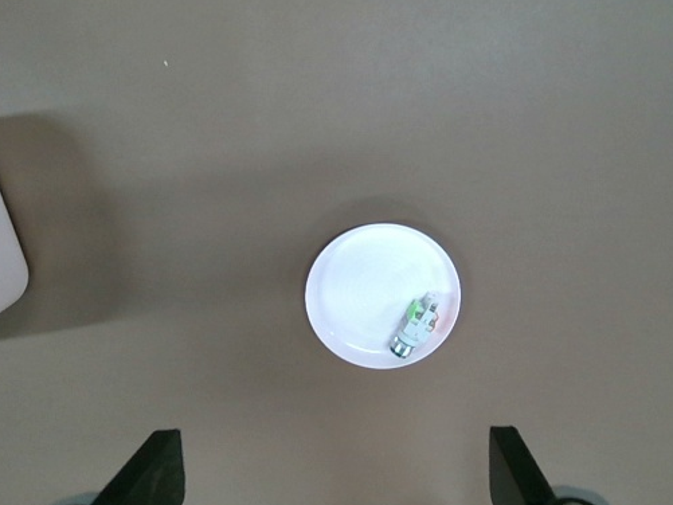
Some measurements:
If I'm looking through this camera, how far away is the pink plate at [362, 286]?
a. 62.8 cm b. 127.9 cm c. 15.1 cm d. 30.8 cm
a
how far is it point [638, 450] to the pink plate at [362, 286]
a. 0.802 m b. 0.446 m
b
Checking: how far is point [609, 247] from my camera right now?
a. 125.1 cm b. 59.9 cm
b
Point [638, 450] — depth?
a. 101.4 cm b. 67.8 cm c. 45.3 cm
b
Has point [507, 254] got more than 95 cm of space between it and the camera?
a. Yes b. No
b
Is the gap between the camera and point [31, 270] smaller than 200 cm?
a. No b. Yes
b
